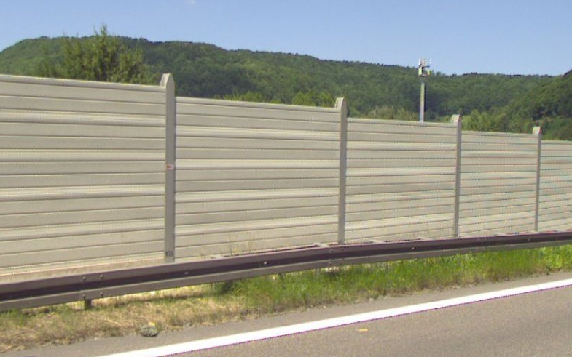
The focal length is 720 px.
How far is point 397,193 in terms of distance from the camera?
1502 cm

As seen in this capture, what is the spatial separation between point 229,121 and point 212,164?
2.48 ft

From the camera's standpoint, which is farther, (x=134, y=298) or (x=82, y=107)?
(x=82, y=107)

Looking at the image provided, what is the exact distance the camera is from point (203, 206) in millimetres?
11430

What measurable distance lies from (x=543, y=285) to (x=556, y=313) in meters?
3.09

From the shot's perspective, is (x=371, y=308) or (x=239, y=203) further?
(x=239, y=203)

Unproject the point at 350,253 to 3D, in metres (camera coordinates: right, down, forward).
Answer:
(0.95, 1.09, 10.97)

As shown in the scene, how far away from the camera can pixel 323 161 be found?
13.4m

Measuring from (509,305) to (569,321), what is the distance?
4.11 feet

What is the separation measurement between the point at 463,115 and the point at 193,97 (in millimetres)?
7622

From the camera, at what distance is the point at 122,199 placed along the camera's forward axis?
34.1ft

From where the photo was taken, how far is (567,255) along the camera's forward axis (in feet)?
50.2

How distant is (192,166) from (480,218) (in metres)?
8.60

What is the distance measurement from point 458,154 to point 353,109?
3657 mm

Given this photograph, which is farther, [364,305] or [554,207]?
[554,207]

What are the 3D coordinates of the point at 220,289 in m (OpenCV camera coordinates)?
(-0.86, 1.38, 9.28)

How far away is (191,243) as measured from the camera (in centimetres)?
1128

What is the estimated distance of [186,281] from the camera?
8.79m

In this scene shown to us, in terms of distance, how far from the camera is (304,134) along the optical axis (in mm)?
12992

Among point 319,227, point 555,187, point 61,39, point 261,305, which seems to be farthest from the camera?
point 61,39

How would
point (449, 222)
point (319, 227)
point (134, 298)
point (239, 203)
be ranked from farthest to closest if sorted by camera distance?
point (449, 222), point (319, 227), point (239, 203), point (134, 298)

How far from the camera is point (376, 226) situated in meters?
14.5

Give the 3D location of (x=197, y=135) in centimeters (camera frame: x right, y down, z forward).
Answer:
(-141, -65, 1128)
